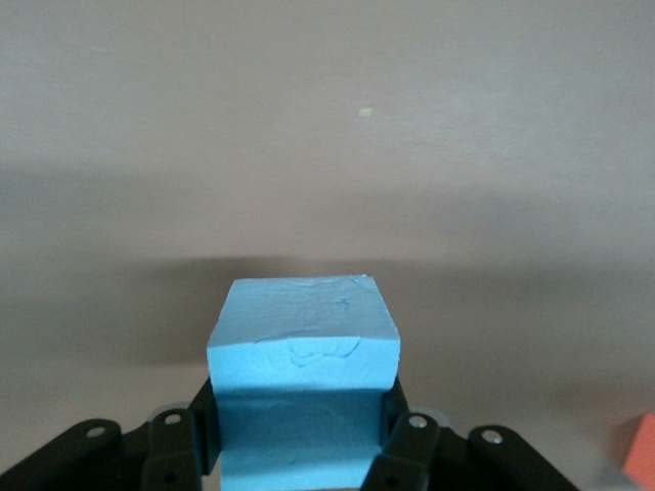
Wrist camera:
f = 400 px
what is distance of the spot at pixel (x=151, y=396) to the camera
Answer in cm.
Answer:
25.6 centimeters
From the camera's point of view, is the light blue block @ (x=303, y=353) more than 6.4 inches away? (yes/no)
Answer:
No
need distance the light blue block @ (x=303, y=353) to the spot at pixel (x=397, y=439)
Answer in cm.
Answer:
3.9 centimeters
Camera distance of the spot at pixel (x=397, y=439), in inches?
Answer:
4.2 inches
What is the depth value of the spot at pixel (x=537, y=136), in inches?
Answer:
10.4 inches
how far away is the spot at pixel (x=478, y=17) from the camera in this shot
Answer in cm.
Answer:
24.1 centimeters
